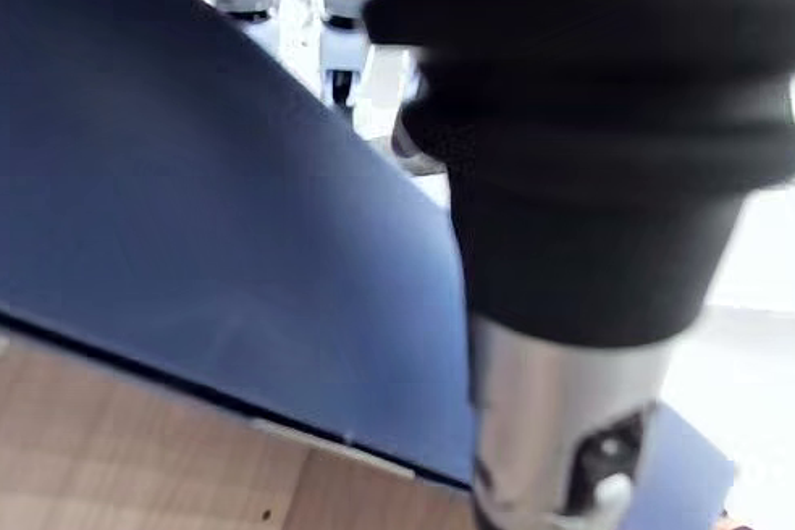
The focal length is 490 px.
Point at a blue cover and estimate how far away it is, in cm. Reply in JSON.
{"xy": [49, 147], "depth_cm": 6.0}
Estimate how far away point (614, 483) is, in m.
0.08
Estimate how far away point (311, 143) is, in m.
0.08
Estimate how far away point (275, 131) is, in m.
0.07
